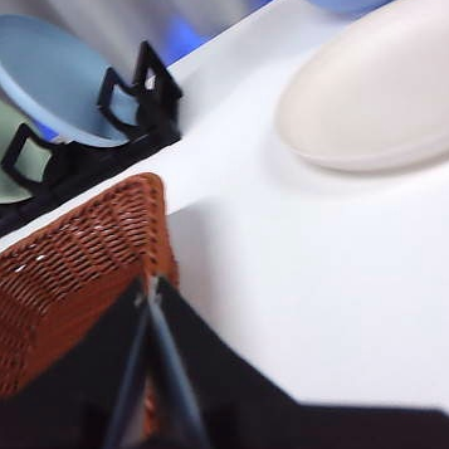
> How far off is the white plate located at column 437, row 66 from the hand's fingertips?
0.396 m from the fingertips.
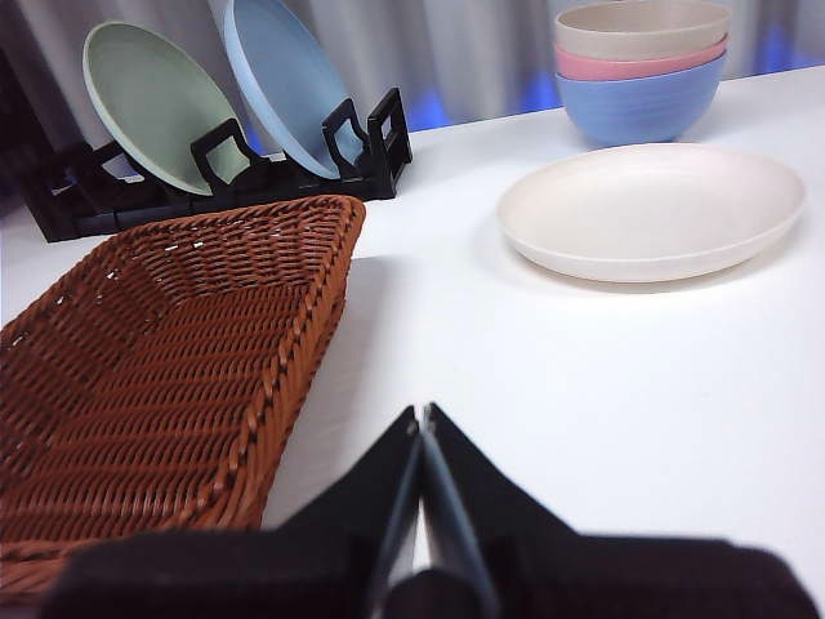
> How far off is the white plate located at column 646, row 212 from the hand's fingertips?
0.376 m from the fingertips.
